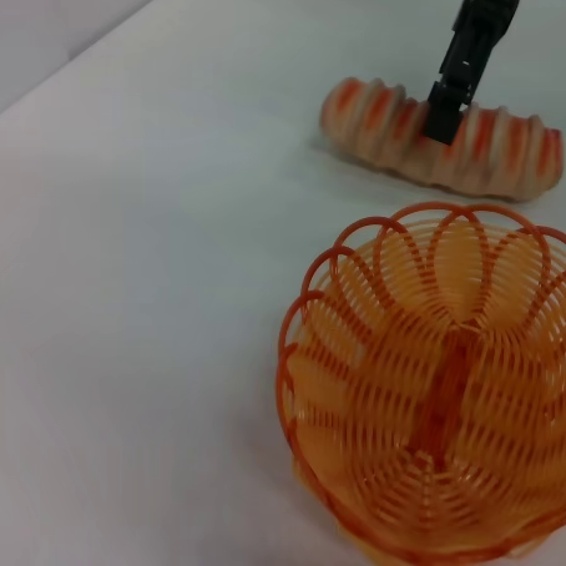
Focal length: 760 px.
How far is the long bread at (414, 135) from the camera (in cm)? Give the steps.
Physical size ~ 13.4 cm
Endpoints: (320, 114), (561, 169)
Apparent size = sqrt((561 - 320)**2 + (169 - 114)**2) = 247 px
Distance from the camera = focal length * physical size / apparent size = 760 * 13.4 / 247 = 41.2 cm
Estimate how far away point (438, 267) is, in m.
0.34
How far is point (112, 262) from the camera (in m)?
0.38
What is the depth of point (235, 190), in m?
0.42
